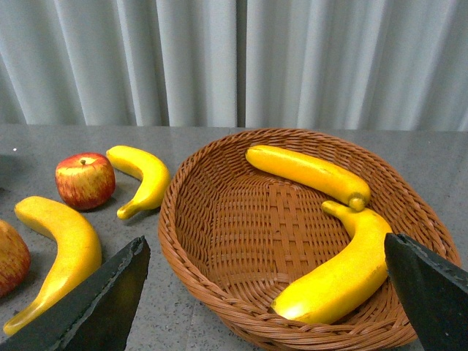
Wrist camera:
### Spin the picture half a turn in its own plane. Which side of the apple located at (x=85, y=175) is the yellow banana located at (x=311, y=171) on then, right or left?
left

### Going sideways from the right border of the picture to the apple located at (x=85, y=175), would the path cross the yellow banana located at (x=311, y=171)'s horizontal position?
yes

